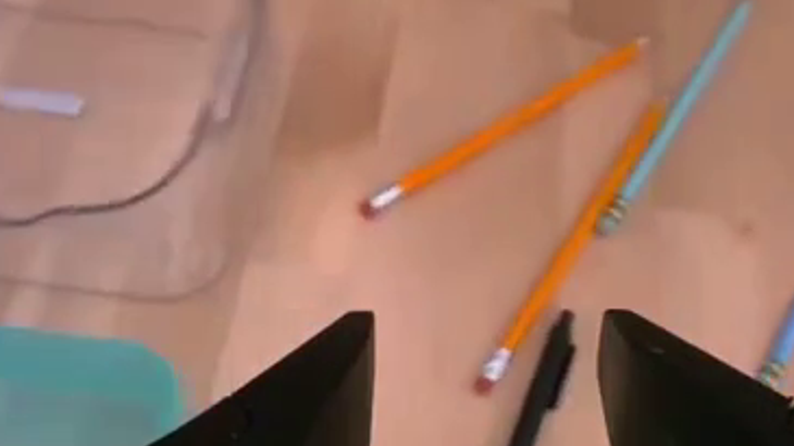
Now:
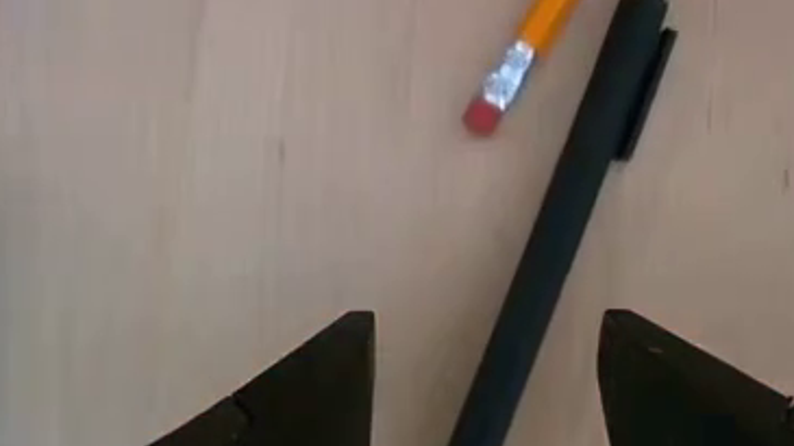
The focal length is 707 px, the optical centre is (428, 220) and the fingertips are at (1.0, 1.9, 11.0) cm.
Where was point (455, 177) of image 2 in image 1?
[467, 415]
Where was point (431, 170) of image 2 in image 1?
[454, 410]
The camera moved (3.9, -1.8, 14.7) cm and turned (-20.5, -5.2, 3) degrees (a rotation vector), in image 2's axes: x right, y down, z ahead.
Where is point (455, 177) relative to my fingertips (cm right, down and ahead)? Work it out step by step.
Match in image 1: (467, 415)
Lens distortion: small
Without the rotation = (467, 415) rotated by (20.5, 5.2, -3) degrees = (534, 154)
Shift in x = 534 - 455 = 79 px
Pixels from centre = 534 - 428 = 106 px
Depth = (focal length * move right - pixels from centre * move ahead) / shift = (707 * 3.9 - 106 * 14.7) / 79 = (2757.3 - 1558.2) / 79 = 1199.1 / 79 = 15.2 cm
Right of the camera = (x - centre x) * depth / focal length = (455 - 428) * 15.2 / 707 = 0.6 cm
Down from the camera = (y - centre y) * depth / focal length = (177 - 220) * 15.2 / 707 = -0.9 cm
From the fingertips = (right, down, depth) - fingertips = (0.6, -0.9, 15.2) - (1.0, 1.9, 11.0) = (-0.4, -2.8, 4.2) cm
If I closed now, would that point be between the fingertips? no
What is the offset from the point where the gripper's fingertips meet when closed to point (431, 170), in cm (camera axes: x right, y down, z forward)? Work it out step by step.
Match in image 1: (454, 410)
Lens distortion: small
Without the rotation = (454, 410) rotated by (20.5, 5.2, -3) degrees = (521, 150)
Shift in x = 521 - 431 = 90 px
Pixels from centre = 521 - 428 = 93 px
Depth = (focal length * move right - pixels from centre * move ahead) / shift = (707 * 3.9 - 93 * 14.7) / 90 = (2757.3 - 1367.1) / 90 = 1390.2 / 90 = 15.4 cm
Right of the camera = (x - centre x) * depth / focal length = (431 - 428) * 15.4 / 707 = 0.1 cm
Down from the camera = (y - centre y) * depth / focal length = (170 - 220) * 15.4 / 707 = -1.1 cm
From the fingertips = (right, down, depth) - fingertips = (0.1, -1.1, 15.4) - (1.0, 1.9, 11.0) = (-0.9, -3.0, 4.4) cm
If I closed now, would that point be between the fingertips? no
